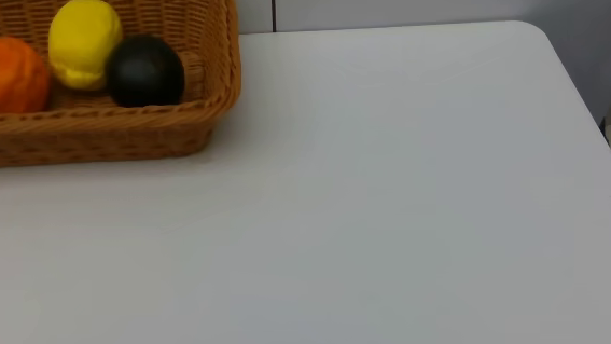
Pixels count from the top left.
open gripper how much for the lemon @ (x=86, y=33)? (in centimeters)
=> Something like 5.2cm.
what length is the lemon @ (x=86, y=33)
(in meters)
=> I'd put the lemon @ (x=86, y=33) at 0.079m.
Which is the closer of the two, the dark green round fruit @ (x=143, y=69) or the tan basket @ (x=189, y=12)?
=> Should be the dark green round fruit.
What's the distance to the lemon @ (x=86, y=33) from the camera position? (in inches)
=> Approximately 20.9in.
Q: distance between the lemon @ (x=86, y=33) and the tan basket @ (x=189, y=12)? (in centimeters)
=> It's about 10.8cm.
